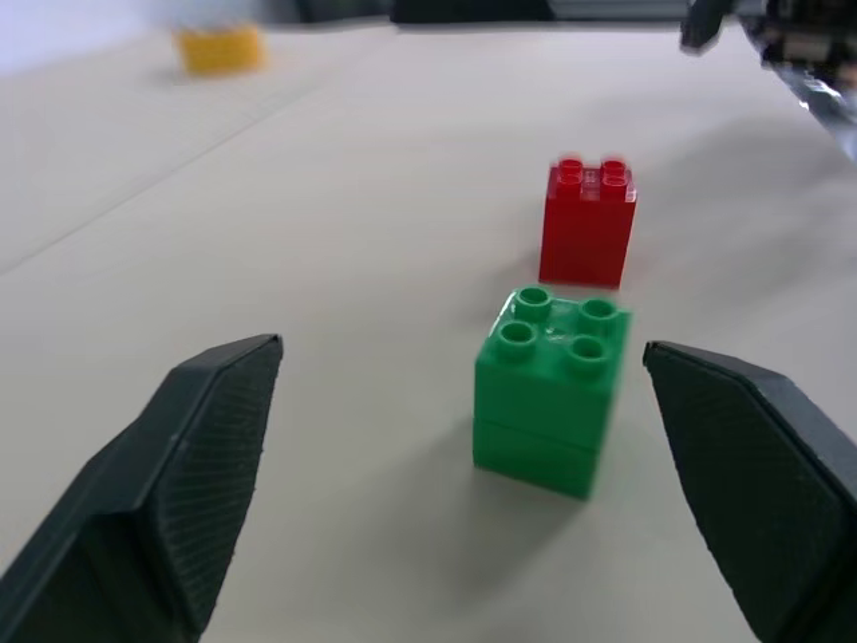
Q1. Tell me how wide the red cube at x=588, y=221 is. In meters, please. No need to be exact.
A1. 0.03 m.

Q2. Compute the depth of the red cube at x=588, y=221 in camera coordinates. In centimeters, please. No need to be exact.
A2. 20 cm.

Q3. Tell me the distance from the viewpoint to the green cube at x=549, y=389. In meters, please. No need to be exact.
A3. 0.12 m.

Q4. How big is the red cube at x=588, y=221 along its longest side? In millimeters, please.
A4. 50 mm.

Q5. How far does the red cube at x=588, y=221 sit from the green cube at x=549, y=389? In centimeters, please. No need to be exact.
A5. 10 cm.

